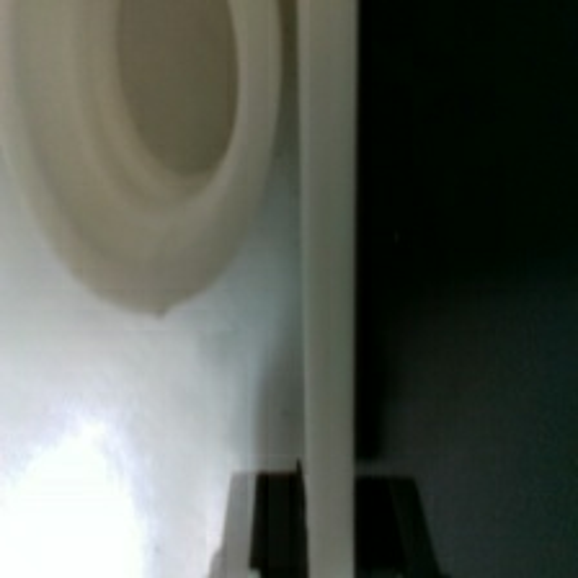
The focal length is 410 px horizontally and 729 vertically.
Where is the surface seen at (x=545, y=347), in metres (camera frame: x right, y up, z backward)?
(0.060, -0.008, -0.097)

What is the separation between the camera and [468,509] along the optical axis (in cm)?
10.5

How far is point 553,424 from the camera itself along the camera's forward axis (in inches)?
3.97

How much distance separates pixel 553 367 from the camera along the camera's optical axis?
3.85 inches

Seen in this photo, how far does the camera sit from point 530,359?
9.8 cm

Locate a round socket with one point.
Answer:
[143, 143]

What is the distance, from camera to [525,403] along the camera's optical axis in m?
0.10

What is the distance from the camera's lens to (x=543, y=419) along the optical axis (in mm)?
101

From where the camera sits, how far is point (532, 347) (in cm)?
9.7

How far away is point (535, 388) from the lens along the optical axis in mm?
99

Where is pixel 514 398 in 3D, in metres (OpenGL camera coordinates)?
(0.054, -0.016, -0.100)
